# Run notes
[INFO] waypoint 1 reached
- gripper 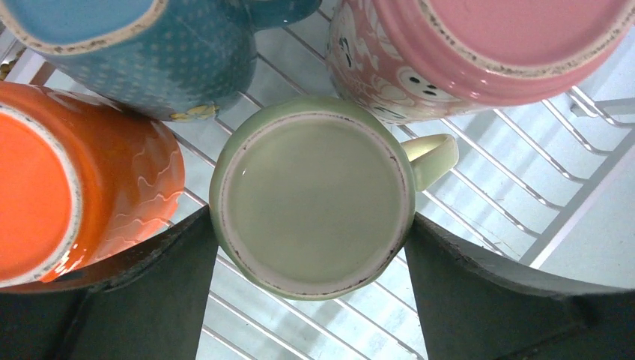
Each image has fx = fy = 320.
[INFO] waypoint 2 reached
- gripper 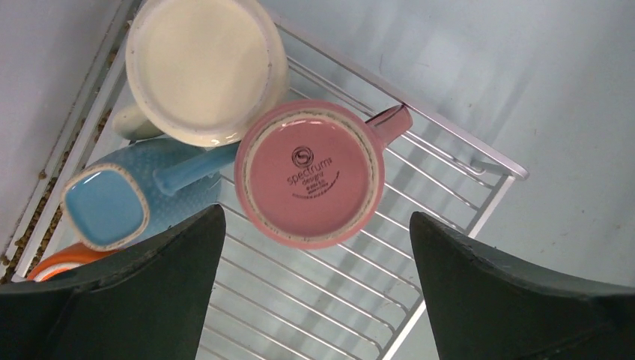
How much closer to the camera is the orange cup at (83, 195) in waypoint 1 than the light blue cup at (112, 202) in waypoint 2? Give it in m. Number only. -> 0.08
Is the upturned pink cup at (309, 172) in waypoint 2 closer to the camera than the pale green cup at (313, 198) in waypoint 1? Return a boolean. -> False
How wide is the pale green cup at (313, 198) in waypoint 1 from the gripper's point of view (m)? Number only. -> 0.07
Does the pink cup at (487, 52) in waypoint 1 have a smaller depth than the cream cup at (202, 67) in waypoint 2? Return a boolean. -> True
